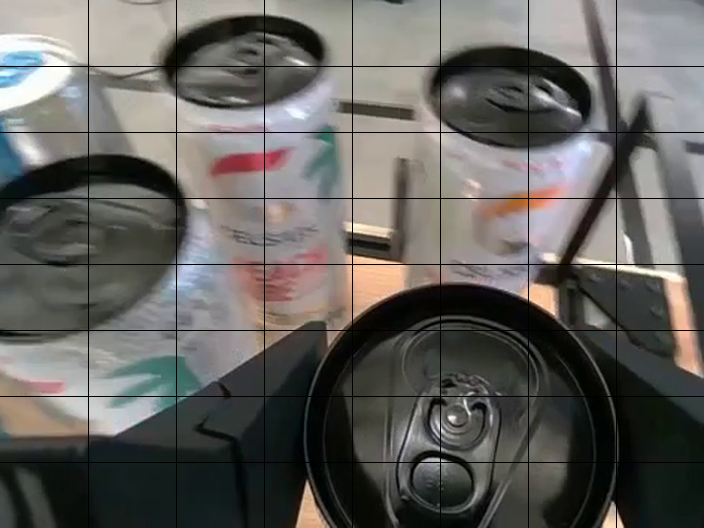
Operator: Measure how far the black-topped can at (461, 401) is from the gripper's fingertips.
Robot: roughly 0.9 inches
